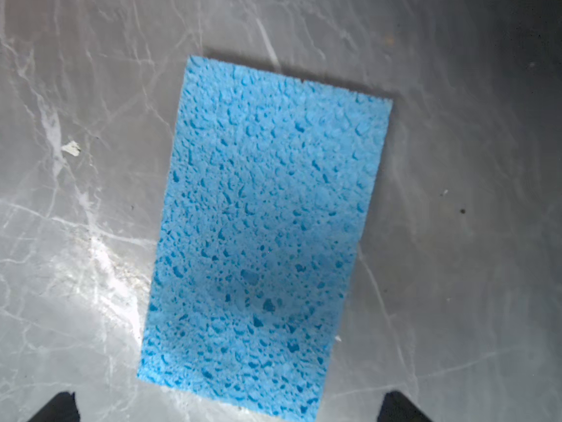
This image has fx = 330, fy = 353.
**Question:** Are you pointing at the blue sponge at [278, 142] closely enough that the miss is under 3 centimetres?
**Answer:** No

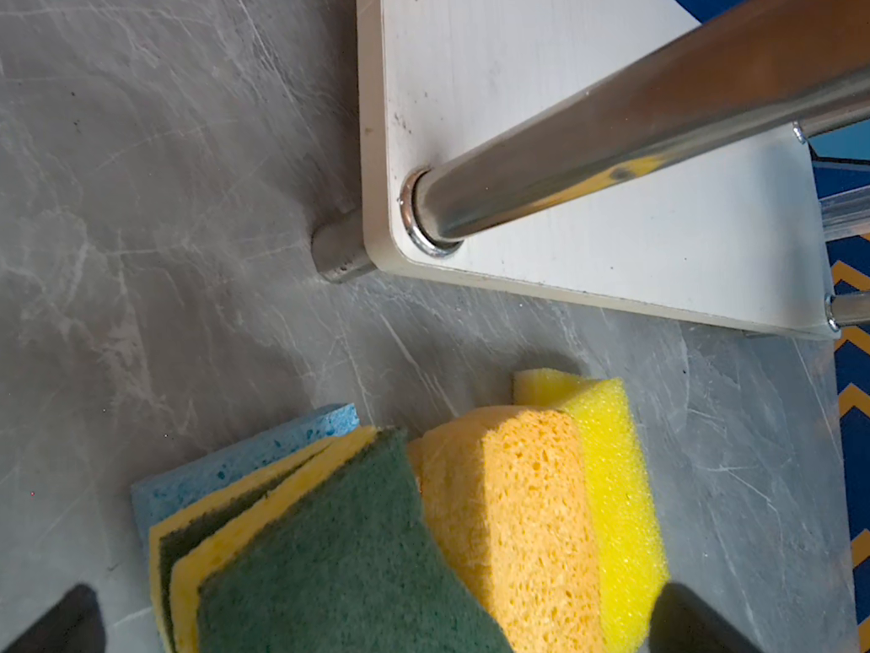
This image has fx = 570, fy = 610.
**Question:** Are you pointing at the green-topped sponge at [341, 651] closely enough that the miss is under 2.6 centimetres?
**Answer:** No

